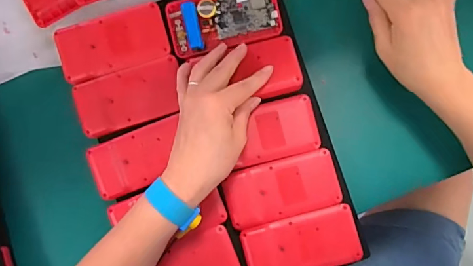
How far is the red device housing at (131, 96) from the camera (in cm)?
43.5
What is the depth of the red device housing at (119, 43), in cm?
44.2
